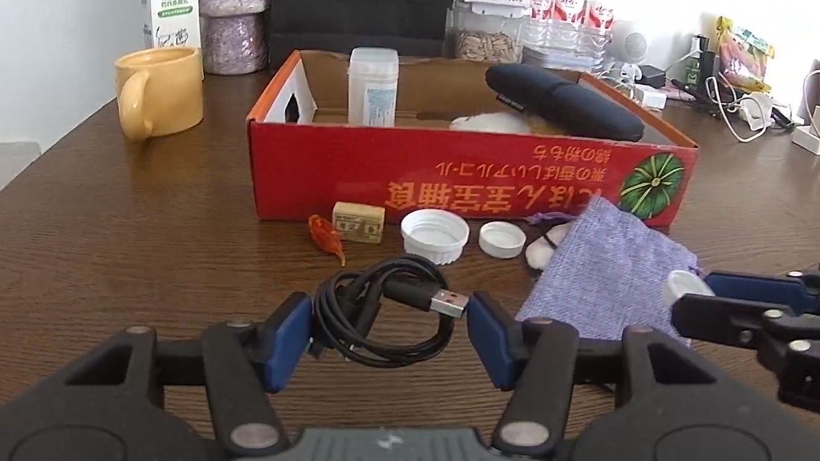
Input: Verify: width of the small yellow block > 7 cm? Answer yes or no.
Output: No.
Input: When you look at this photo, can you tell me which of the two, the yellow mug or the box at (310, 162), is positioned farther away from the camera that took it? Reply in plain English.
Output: The yellow mug is deeper.
